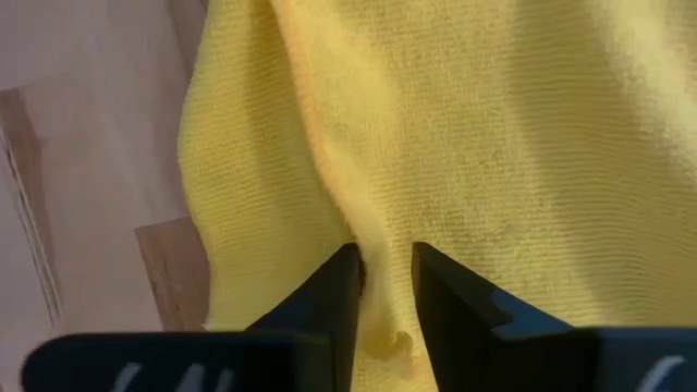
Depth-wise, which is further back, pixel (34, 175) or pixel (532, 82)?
Pixel (34, 175).

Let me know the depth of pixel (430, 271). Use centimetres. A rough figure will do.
About 9 cm.

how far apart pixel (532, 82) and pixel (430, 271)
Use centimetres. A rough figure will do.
About 7 cm.

